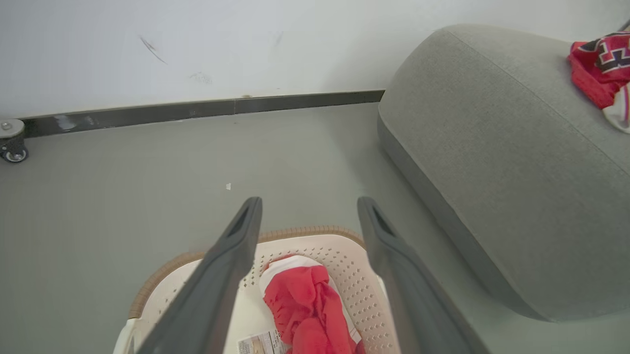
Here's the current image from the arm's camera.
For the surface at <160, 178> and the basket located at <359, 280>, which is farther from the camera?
surface at <160, 178>
